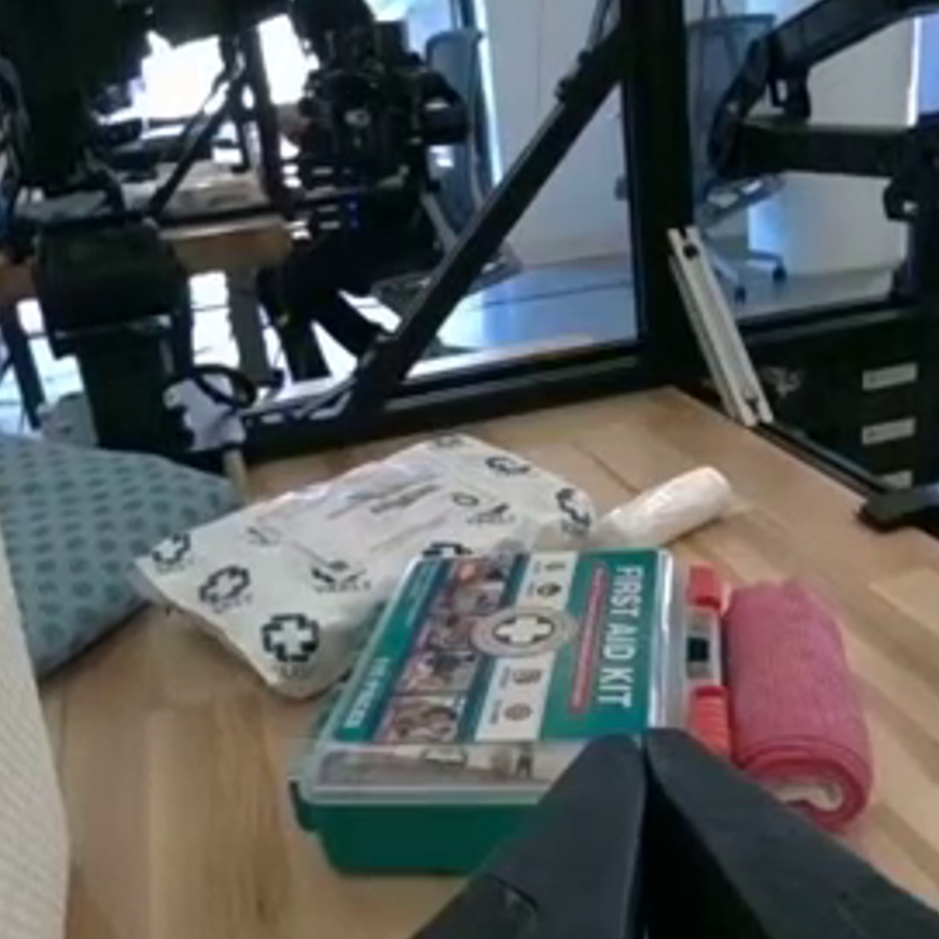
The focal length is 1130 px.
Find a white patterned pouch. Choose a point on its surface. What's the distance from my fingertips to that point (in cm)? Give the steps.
Where the fingertips would meet: at (650, 783), depth ≈ 11.0 cm
White patterned pouch: at (285, 573), depth ≈ 47.7 cm
Forward = object depth − fingertip depth = 47.7 − 11.0 = 36.7 cm
Right of the fingertips ≈ -12.1 cm
Down from the fingertips ≈ -2.5 cm
Distance = √(forward² + right² + down²) = √(36.7² + (-12.1)² + (-2.5)²) = 38.7 cm
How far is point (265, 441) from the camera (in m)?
0.749
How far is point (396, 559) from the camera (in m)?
0.484
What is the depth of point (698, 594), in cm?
41.5
